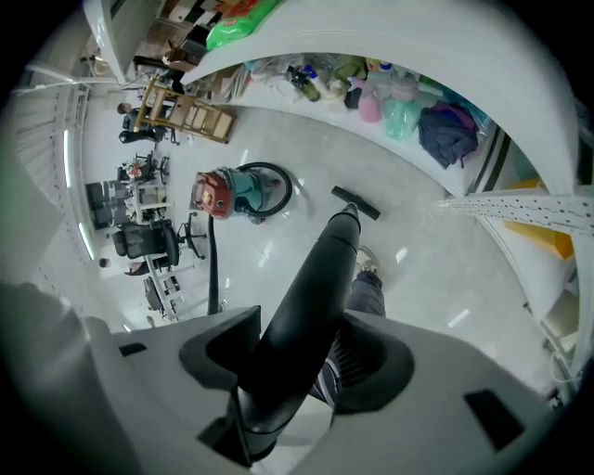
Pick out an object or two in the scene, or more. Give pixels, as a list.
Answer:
- smooth black wand (320, 275)
- floor nozzle (356, 203)

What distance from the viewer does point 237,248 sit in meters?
1.329

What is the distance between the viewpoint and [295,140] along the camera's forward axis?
77.4 centimetres

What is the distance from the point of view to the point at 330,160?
0.703 meters

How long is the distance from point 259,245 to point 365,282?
2.802 feet

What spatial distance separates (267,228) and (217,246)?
2.876ft

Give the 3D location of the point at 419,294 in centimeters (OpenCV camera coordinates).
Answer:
(68.7, 29.7, 59.7)

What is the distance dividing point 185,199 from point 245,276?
1.743m

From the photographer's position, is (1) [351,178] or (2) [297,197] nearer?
(1) [351,178]

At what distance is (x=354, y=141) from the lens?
0.612 metres

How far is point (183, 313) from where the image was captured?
1602 mm

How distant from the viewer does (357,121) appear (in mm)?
441

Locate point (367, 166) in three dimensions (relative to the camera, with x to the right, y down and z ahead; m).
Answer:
(0.366, -0.379, 0.617)

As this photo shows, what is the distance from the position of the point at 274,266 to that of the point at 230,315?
1043mm

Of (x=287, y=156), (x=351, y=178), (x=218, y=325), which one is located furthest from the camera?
(x=287, y=156)

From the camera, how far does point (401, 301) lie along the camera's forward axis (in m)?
0.656

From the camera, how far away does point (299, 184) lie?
2.746ft

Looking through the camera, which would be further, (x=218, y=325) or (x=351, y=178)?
(x=351, y=178)
